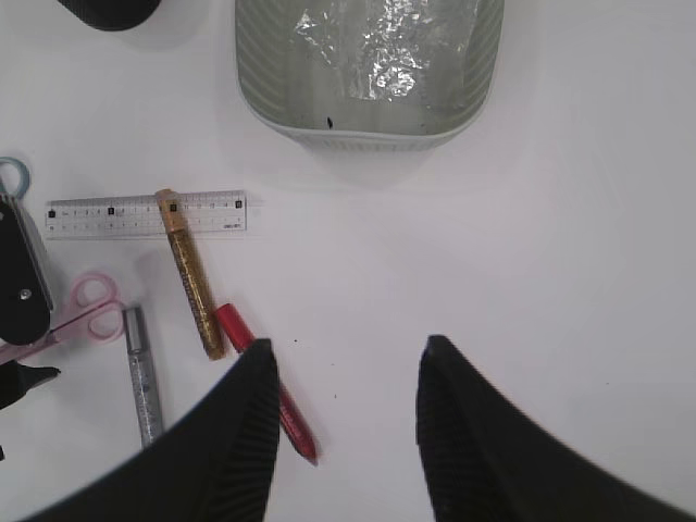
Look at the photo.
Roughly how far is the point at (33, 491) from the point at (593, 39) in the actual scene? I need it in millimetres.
532 millimetres
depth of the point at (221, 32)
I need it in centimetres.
41.0 centimetres
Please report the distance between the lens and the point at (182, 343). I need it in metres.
0.400 metres
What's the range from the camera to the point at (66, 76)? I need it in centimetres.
41.8 centimetres
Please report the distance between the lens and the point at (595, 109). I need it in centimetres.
38.5 centimetres
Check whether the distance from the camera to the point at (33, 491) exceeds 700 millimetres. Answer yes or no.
no
